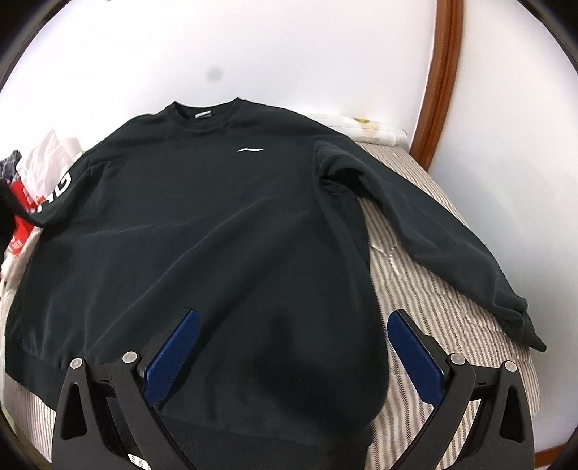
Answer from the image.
Quick one: depth of the spot at pixel <218, 269>? [mm] Roughly is fine. Say it as you would aloud.
Answer:
one hundred ninety-one millimetres
At what distance from the camera does the bed at pixel <426, 289> appear? [mm] Roughly is fine. Say it as you would aloud.
Answer:
one hundred ninety-four millimetres
How far is it from the spot at pixel <405, 230> over to the spot at pixel <185, 277>? [mm] Roughly is fine. Say it as you would aloud.
Answer:
two hundred twenty-six millimetres
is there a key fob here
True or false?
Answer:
false
